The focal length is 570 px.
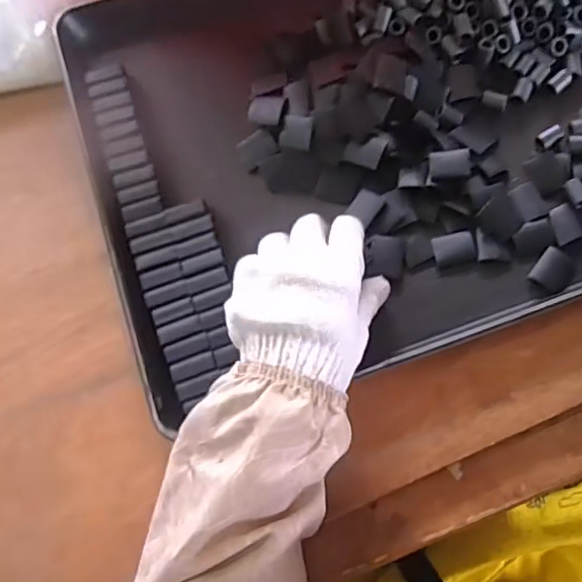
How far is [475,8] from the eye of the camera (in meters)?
0.478

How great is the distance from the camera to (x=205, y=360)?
0.422m

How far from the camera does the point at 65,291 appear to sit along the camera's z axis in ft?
1.595

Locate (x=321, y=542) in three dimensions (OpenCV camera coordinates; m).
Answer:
(0.022, 0.176, 0.383)

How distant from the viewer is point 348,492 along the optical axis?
1.228ft

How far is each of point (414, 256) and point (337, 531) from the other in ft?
0.694

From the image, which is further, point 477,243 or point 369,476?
point 477,243

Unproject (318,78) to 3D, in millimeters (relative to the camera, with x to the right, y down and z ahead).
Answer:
(26, -169, 479)

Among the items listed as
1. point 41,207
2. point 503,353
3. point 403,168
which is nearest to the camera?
point 503,353

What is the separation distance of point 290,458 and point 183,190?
0.863 feet

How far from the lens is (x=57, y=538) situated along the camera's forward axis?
41.4cm

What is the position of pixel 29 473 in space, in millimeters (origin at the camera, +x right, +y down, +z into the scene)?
(-181, 133, 432)

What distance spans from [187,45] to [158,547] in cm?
42.1

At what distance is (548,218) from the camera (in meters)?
0.424

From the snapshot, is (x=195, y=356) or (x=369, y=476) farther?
(x=195, y=356)

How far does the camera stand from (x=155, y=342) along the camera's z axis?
0.434m

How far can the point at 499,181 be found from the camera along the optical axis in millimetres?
445

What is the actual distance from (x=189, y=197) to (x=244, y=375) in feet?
0.666

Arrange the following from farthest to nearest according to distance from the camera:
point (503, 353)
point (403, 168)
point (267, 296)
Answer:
1. point (403, 168)
2. point (503, 353)
3. point (267, 296)

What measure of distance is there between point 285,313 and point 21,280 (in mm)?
265

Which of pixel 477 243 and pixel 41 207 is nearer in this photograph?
pixel 477 243

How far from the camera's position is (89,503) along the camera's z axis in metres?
0.424

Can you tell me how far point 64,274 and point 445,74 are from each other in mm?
350
